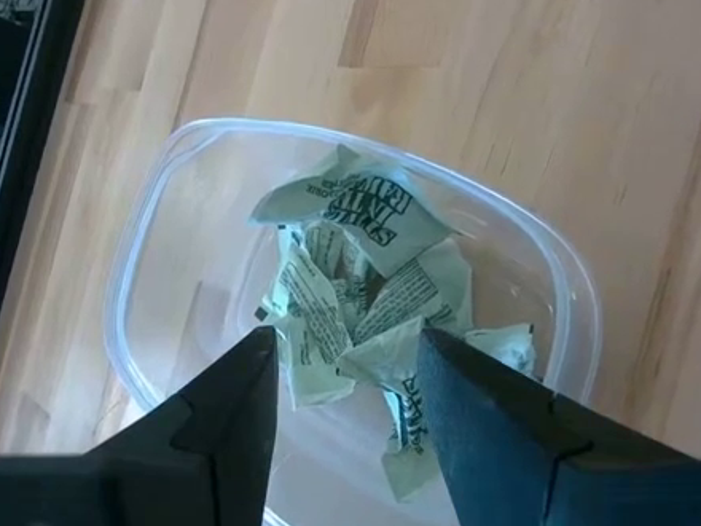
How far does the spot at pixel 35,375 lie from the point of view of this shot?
283 millimetres.

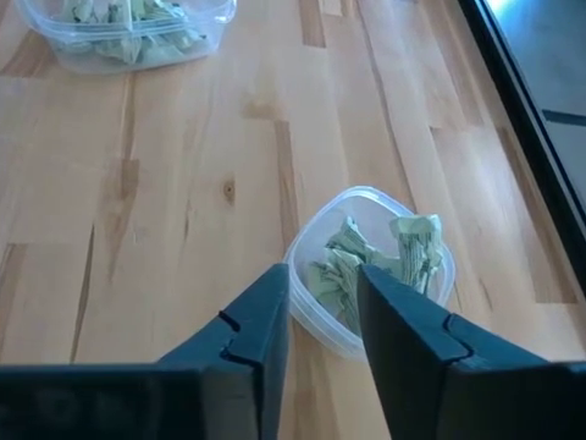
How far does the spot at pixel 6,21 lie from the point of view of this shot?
298 millimetres.

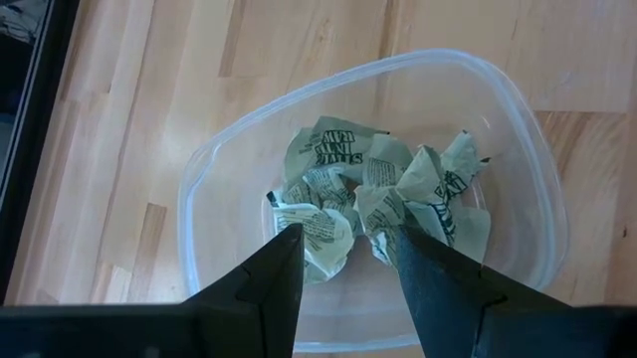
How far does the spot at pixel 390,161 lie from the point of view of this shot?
141 millimetres.

